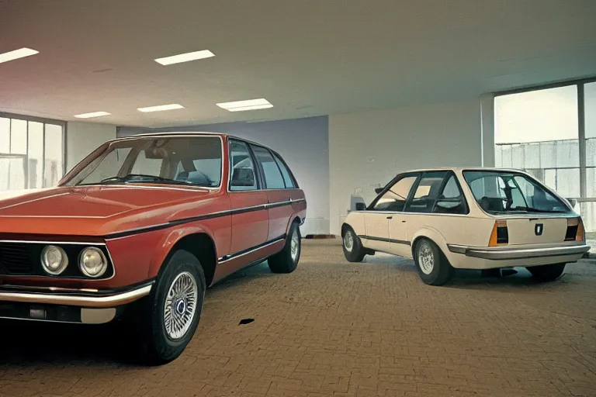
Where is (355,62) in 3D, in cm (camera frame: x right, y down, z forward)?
(115, -272, 830)

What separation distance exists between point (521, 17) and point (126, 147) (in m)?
5.87

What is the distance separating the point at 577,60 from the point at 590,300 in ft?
19.9

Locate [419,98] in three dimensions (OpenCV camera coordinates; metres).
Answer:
(3.36, -2.78, 11.51)

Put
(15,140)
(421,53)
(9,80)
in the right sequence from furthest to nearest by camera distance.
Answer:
1. (15,140)
2. (9,80)
3. (421,53)

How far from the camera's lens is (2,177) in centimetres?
1303

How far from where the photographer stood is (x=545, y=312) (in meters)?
4.00

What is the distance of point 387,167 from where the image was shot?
12906 mm

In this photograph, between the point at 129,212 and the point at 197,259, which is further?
the point at 197,259

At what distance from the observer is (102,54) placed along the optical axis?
772cm

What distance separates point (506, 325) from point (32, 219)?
3.70 m

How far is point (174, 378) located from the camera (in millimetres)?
2604

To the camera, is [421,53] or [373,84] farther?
[373,84]

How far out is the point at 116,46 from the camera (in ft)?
24.0

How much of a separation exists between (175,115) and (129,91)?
11.1ft

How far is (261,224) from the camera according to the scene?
4.57 m

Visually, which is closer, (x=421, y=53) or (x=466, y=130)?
(x=421, y=53)

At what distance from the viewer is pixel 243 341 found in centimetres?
328

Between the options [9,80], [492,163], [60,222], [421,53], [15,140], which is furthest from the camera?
[15,140]

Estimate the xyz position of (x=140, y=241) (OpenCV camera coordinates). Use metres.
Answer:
(-0.96, 0.26, 2.54)

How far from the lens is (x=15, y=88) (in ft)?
33.1

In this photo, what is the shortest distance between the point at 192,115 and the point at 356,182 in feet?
19.3

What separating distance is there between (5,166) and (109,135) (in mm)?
3624
